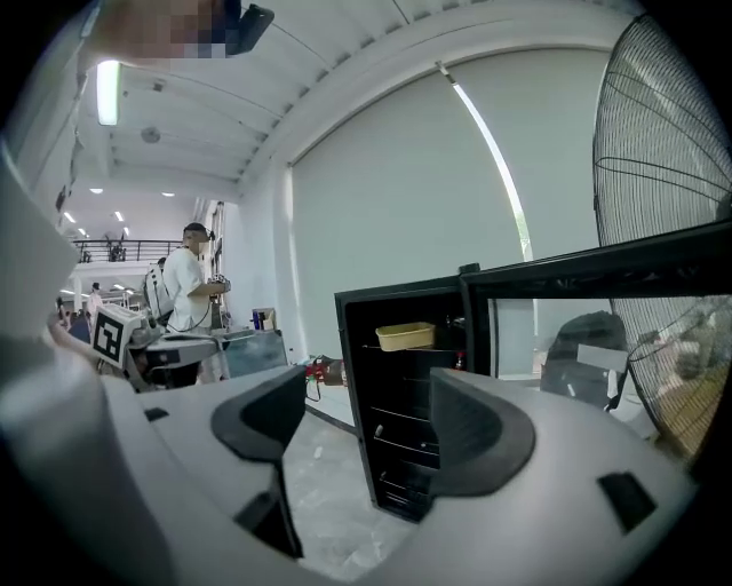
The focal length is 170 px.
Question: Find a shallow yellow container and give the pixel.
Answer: 406,335

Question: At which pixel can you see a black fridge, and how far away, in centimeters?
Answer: 412,390, 62.9 cm

